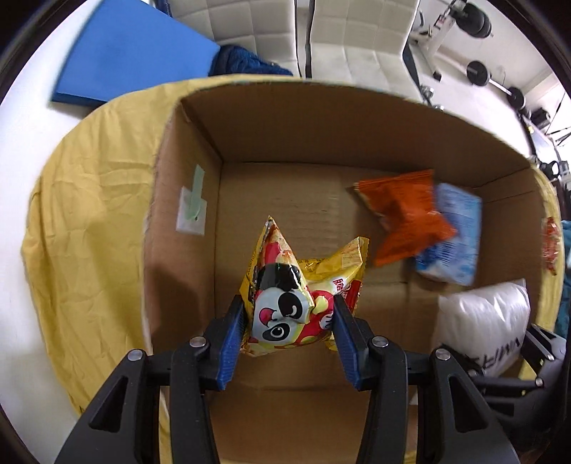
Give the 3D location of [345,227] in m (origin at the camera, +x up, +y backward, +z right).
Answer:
(0.013, -0.200, 0.055)

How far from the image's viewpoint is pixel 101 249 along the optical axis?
19.4 centimetres

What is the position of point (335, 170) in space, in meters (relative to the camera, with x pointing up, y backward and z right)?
(0.069, -0.201, 0.047)

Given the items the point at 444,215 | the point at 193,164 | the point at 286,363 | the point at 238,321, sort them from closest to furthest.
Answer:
the point at 238,321 → the point at 193,164 → the point at 444,215 → the point at 286,363

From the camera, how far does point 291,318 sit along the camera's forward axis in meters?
0.095

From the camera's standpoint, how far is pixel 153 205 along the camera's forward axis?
0.101 meters

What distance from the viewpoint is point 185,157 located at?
0.412 ft

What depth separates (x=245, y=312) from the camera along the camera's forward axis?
103 millimetres

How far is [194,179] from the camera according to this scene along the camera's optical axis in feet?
0.471

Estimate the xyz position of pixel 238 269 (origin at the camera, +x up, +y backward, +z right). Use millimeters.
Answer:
(-26, -197, -45)

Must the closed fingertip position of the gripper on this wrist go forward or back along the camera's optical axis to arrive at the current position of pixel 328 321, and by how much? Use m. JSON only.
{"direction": "back", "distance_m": 0.030}

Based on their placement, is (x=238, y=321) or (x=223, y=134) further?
(x=223, y=134)

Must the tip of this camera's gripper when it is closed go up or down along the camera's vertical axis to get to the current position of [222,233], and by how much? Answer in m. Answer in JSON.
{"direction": "up", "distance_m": 0.042}

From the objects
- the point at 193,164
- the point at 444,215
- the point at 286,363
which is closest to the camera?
the point at 193,164

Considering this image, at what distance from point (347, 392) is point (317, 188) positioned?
21.2 cm

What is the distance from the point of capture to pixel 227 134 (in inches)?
5.89

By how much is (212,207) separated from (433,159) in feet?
0.693

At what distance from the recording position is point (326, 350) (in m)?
0.194

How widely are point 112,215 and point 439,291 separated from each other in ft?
1.278

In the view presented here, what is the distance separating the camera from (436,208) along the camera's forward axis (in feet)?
0.557

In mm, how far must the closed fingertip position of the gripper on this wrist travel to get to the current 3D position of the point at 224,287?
88

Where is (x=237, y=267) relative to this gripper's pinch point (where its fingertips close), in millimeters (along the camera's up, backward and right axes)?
(11, -67, -46)

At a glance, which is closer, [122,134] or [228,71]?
[122,134]

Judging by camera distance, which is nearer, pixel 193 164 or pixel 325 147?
pixel 193 164

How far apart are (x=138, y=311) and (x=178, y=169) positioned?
171 millimetres

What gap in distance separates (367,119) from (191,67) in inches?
21.24

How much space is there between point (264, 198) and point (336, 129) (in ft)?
0.297
